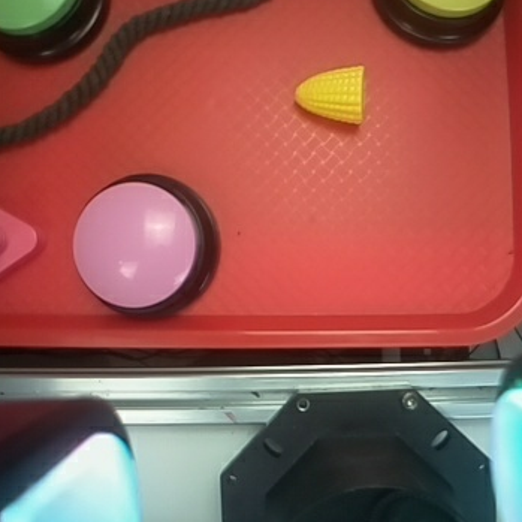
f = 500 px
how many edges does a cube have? twelve edges
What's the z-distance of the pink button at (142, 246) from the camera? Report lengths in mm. 268 mm
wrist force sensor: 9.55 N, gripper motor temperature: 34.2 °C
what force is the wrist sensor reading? 9.55 N
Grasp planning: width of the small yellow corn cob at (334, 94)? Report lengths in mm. 28 mm
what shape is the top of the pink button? it's round, like a shallow dome.
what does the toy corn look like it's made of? it looks like it's made of plastic.
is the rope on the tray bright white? no, the rope is dark, a sort of grey-black.
